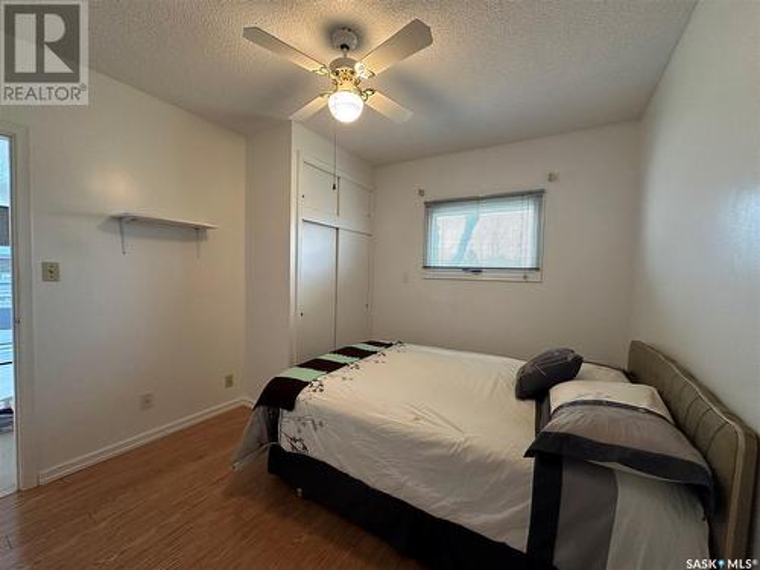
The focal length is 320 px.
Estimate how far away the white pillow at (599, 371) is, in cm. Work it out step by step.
Edge pixels: (575, 378), (629, 381)
True size ~ 33.9 cm
Size in pixels = sqrt((629 - 575)**2 + (381 - 378)**2) = 54 px
Distance = focal length * true size / size in pixels = 320 * 33.9 / 54 = 200.9 cm
